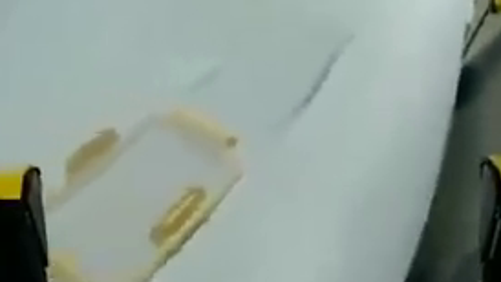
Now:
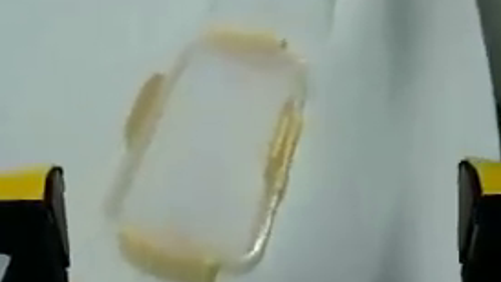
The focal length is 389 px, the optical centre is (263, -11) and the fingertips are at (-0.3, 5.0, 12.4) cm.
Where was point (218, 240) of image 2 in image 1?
[98, 272]
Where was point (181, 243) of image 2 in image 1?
[74, 261]
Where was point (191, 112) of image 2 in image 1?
[130, 170]
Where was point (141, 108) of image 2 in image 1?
[89, 152]
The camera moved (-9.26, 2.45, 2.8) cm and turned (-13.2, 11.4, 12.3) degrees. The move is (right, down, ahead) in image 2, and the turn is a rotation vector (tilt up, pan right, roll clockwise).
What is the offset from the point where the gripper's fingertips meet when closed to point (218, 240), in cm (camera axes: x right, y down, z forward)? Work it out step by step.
In image 1: (98, 272)
Lens distortion: too large to triangulate
Depth ≈ 20.4 cm
Right of the camera ≈ -2.8 cm
Down from the camera ≈ 15.6 cm
From the fingertips = (right, down, depth) - fingertips = (-2.8, 15.6, 20.4) - (-0.3, 5.0, 12.4) = (-2.5, 10.6, 8.0) cm
Between the fingers? no
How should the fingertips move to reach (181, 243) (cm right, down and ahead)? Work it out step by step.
In image 1: (74, 261)
Lens distortion: too large to triangulate
Depth ≈ 20.2 cm
Right of the camera ≈ -5.1 cm
Down from the camera ≈ 15.8 cm
From the fingertips = (right, down, depth) - fingertips = (-5.1, 15.8, 20.2) - (-0.3, 5.0, 12.4) = (-4.8, 10.8, 7.8) cm
Between the fingers? no
